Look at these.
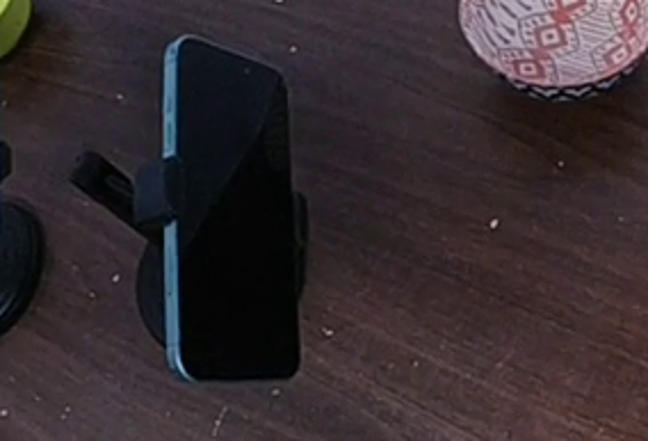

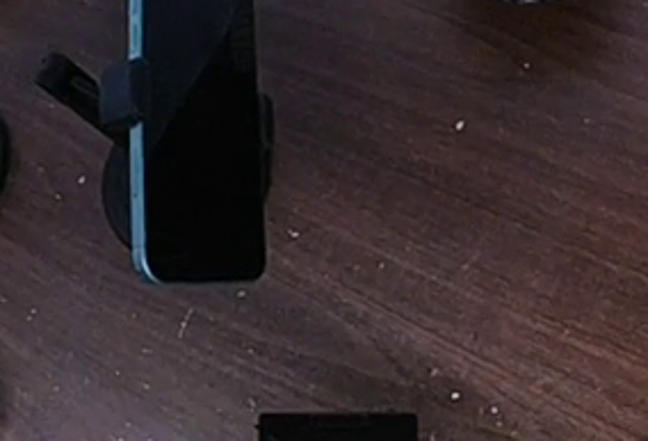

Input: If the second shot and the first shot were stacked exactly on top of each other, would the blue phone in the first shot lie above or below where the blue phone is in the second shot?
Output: Below.
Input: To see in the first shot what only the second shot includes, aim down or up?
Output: Down.
